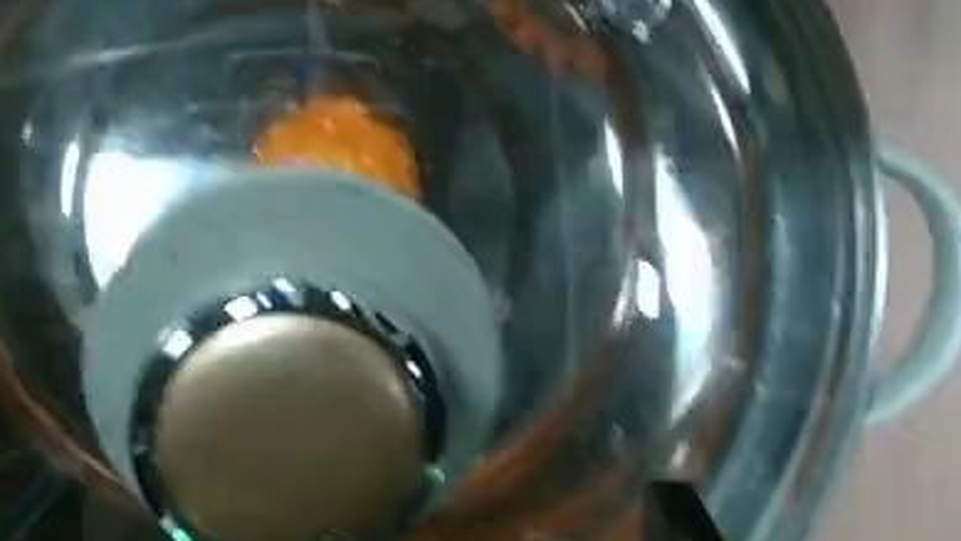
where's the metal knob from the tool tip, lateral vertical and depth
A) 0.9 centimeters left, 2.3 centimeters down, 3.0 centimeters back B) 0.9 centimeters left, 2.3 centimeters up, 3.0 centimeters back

B

